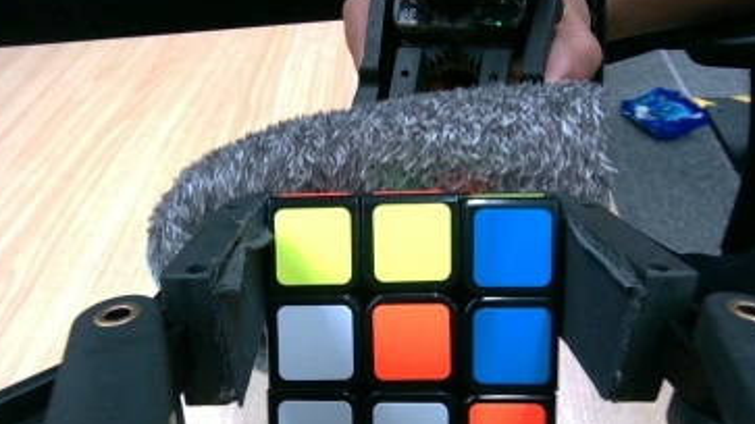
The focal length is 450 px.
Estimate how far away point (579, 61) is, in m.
0.158
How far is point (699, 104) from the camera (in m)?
1.479
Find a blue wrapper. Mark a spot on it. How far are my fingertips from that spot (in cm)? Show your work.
Where the fingertips would meet: at (417, 263), depth ≈ 11.2 cm
Blue wrapper: at (664, 111), depth ≈ 135.9 cm
Ahead = object depth - fingertip depth = 135.9 - 11.2 = 124.7 cm
Right of the fingertips ≈ 87.2 cm
Down from the fingertips ≈ -38.7 cm
Straight-line distance = sqrt(ahead^2 + right^2 + down^2) = sqrt(124.7^2 + 87.2^2 + (-38.7)^2) = 157.0 cm
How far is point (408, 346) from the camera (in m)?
0.092
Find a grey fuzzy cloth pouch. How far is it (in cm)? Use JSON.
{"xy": [404, 144], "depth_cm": 12.3}
